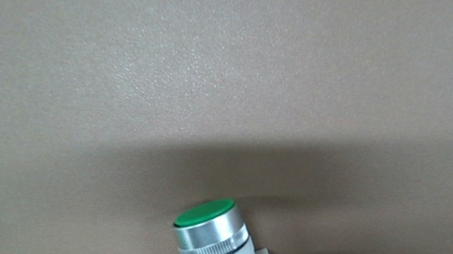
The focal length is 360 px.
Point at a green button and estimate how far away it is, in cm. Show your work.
Position in the image: (202, 213)
Opposite edges: (174, 224), (233, 201)
Size in the image = √((233 - 174)² + (224 - 201)²) = 63 px
Actual size ≈ 2.5 cm
Distance from the camera = focal length × actual size / size in the image = 360 × 2.5 / 63 = 14.3 cm
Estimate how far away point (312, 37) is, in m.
0.144
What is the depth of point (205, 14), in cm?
14.0
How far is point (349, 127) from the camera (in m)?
0.150
